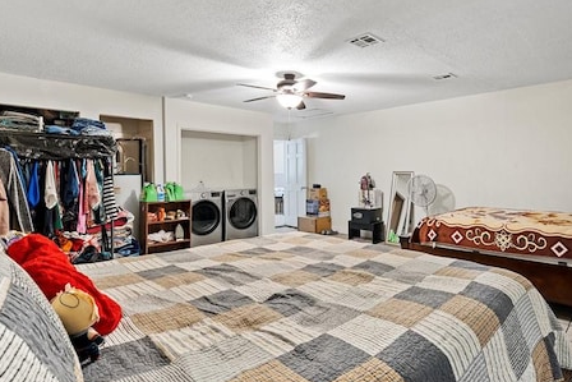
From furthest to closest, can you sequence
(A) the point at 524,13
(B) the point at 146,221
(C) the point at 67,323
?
(B) the point at 146,221 → (A) the point at 524,13 → (C) the point at 67,323

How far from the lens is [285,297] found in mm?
1414

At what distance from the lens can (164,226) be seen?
502cm

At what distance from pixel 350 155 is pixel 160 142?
326 centimetres

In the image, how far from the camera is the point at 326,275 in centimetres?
169

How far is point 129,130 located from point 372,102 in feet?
11.6

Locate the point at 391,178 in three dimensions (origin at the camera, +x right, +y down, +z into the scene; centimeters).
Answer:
(186, -23, 576)

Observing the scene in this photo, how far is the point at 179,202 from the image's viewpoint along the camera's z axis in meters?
5.02

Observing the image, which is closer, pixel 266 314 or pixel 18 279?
pixel 18 279

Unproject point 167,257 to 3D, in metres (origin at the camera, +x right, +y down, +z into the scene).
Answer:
(-0.67, 0.38, 2.14)

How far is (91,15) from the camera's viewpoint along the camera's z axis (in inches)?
98.6

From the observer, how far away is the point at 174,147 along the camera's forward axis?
5115mm

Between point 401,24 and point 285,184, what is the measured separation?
546 cm

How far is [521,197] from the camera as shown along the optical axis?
4234mm

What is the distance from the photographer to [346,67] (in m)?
3.41

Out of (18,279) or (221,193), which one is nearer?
(18,279)

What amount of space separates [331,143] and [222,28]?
4.40 m

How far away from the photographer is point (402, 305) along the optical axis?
1.25 meters

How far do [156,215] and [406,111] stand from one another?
4.07 m

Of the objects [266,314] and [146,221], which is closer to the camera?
[266,314]

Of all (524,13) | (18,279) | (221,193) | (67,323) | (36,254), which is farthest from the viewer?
(221,193)

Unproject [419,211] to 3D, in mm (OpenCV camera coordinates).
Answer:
(2192, 328, 5351)

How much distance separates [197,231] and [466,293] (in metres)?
4.56
